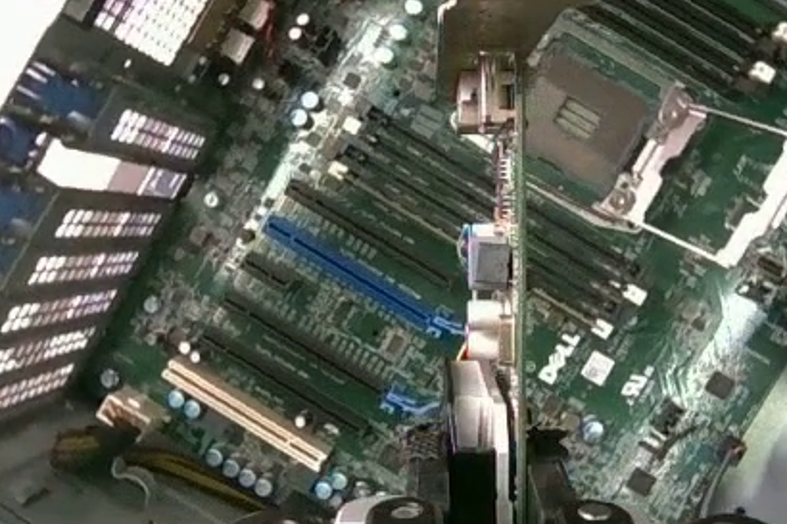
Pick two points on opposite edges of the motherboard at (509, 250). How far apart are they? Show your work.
True size ≈ 30.3 cm
Edges: (201, 73), (765, 398)
Size in the image = √((765 − 201)² + (398 − 73)²) = 651 px
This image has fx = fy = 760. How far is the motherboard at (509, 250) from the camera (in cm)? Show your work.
Distance = focal length × true size / size in the image = 760 × 30.3 / 651 = 35.4 cm
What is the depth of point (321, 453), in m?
0.345
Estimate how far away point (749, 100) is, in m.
0.351
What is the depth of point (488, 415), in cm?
14.8
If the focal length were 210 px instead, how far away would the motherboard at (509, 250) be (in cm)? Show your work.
Distance = focal length × true size / size in the image = 210 × 30.3 / 651 = 9.8 cm
